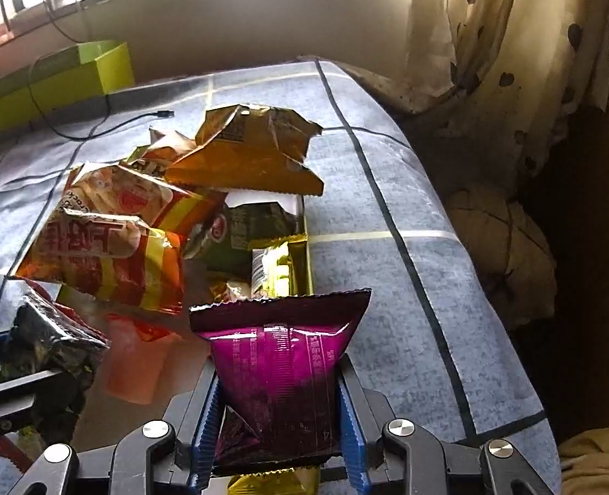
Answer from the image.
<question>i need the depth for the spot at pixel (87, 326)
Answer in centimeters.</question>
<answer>12.2 centimeters.</answer>
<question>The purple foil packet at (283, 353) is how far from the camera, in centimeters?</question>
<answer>10.0 centimeters.</answer>
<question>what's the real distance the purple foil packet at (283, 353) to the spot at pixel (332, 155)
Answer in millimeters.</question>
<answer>253 millimeters.</answer>
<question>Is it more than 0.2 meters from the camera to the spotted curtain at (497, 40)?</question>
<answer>Yes.</answer>
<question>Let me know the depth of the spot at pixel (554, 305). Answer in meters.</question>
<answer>0.544 meters.</answer>
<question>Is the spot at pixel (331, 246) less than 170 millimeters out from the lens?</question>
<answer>No.</answer>
